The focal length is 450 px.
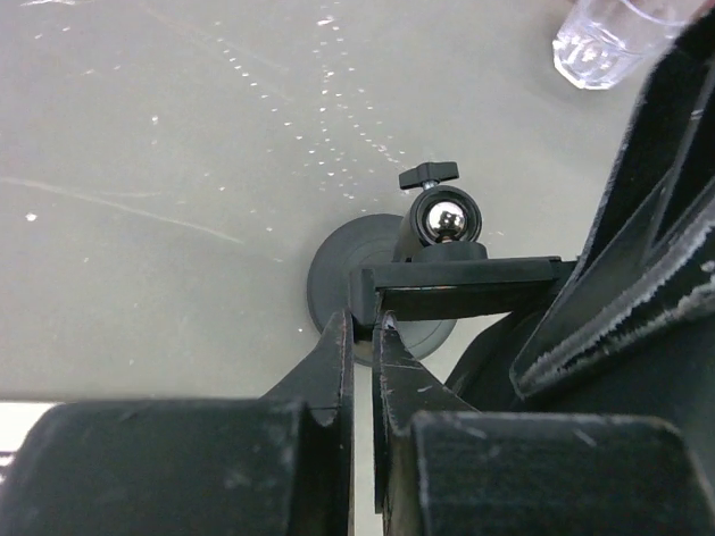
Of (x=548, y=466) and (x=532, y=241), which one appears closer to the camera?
(x=548, y=466)

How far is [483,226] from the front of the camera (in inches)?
13.69

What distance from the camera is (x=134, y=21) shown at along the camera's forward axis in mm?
358

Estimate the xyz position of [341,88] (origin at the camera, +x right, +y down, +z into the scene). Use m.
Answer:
(-0.013, -0.147, 0.361)

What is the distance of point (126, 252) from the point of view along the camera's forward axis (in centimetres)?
32.1

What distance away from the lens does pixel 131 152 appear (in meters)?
0.336

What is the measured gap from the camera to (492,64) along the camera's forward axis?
1.238ft

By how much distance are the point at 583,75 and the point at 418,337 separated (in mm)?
266

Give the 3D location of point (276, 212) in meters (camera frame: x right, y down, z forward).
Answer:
(-0.061, -0.042, 0.336)

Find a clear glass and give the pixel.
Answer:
(613, 40)

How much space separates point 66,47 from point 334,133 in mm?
222

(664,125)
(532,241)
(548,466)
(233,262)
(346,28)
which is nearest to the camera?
(548,466)

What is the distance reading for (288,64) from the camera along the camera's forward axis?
1.186 ft

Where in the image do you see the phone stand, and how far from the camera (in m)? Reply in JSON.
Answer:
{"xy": [374, 284], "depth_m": 0.137}

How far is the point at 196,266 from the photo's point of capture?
1.061ft

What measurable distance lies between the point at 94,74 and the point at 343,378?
37.0 cm

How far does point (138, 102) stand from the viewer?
344 millimetres

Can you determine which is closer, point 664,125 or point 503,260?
point 664,125

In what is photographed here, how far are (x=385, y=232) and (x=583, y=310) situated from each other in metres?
0.251
